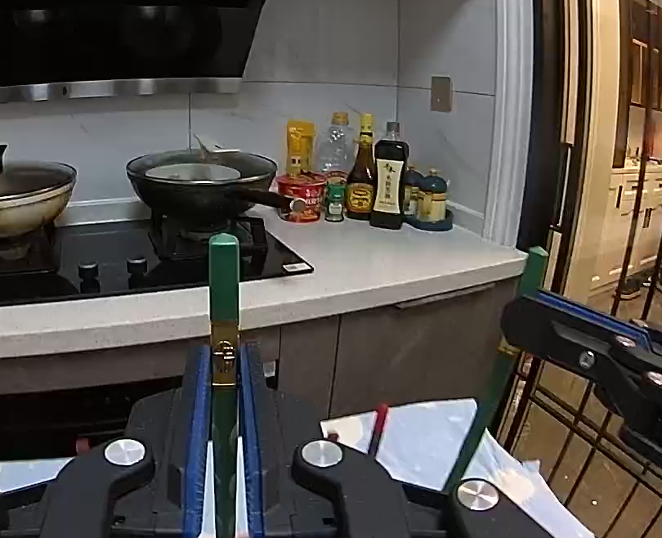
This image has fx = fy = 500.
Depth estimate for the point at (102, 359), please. 745 millimeters.
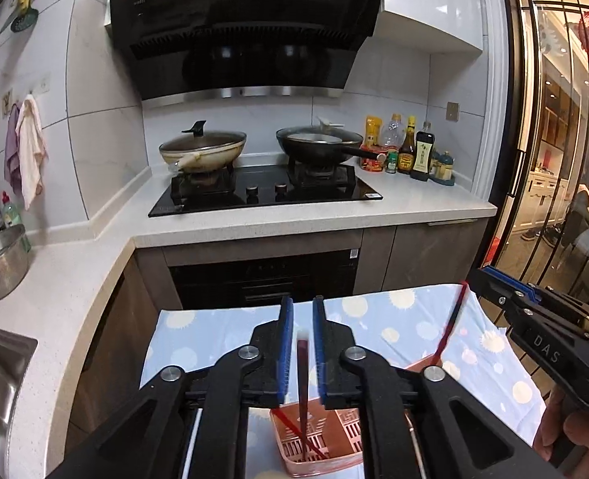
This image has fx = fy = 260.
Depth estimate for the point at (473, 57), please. 710 millimeters.
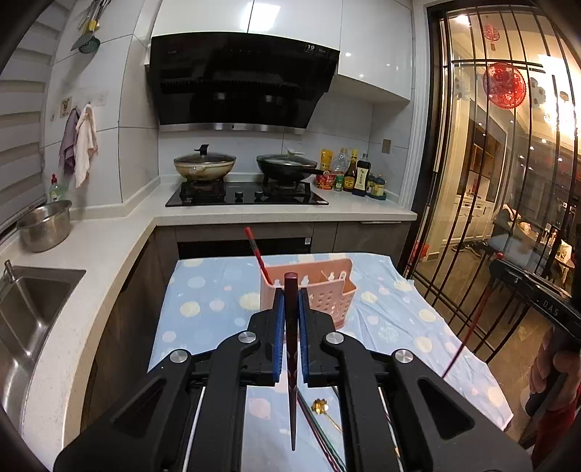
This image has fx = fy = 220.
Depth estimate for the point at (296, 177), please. 1105 millimeters.
